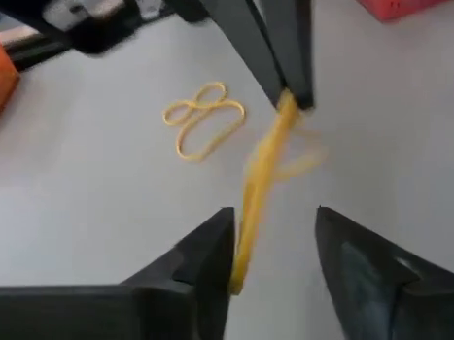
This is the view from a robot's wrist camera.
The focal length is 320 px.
Going 3.5 in along the direction the fingers point: short of the red basket at column 391, row 4 still? Answer in JSON.
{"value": true}

What lateral correction lines the TCP up with the red basket at column 391, row 4, in inches? Answer in JSON. Count left as positive.
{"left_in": -5}

by how far is the red basket at column 391, row 4 above or below the gripper axis in the wrist cam image
(Unit: inches) Answer in JSON. Positive means down.
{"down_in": -4}

